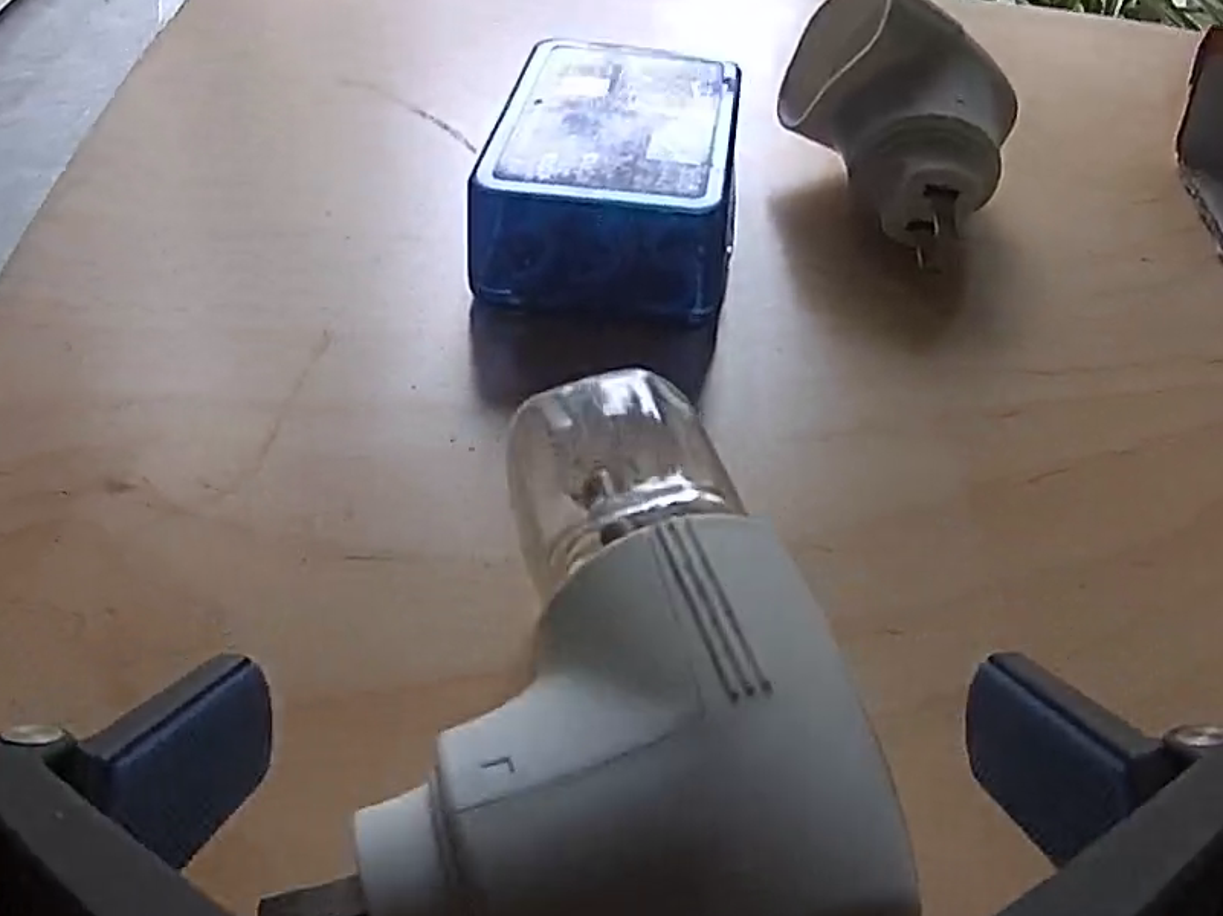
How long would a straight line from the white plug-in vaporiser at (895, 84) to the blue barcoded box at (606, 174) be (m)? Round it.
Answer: approx. 0.08 metres
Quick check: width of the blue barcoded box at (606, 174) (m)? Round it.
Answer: approx. 0.06 metres
